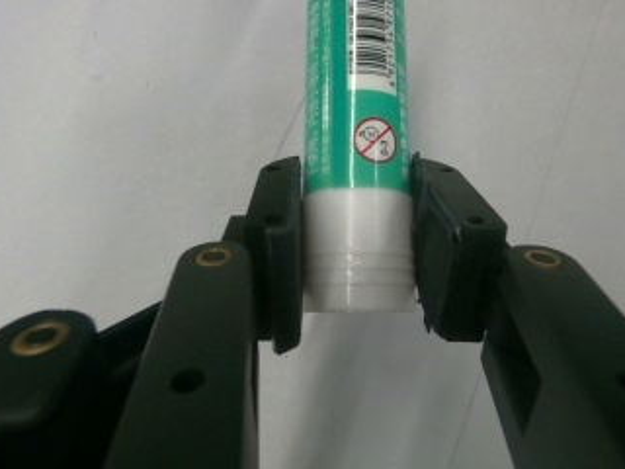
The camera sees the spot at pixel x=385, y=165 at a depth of 83 mm.
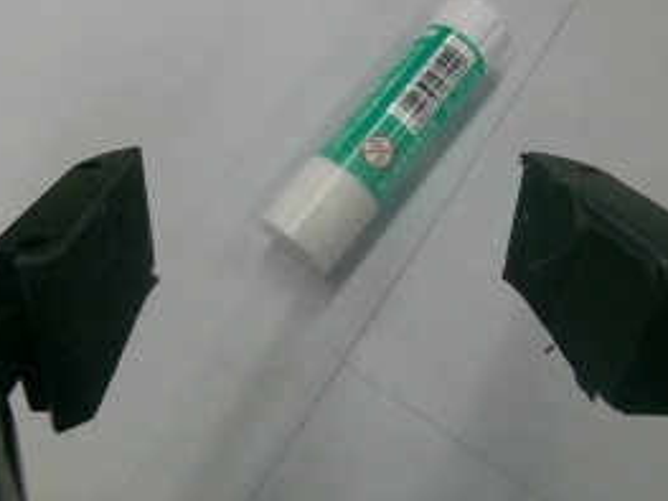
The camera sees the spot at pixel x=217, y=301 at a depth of 171 mm.
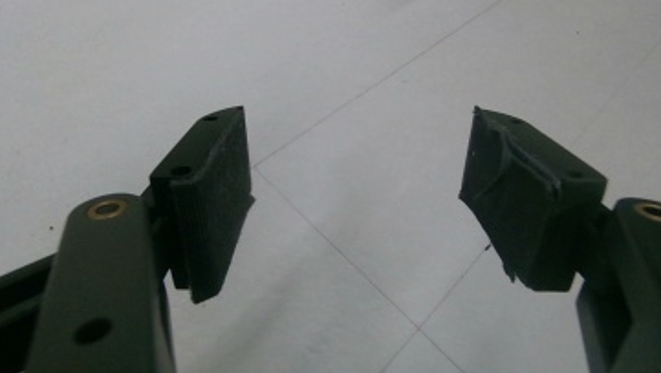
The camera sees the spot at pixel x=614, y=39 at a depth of 248 mm.
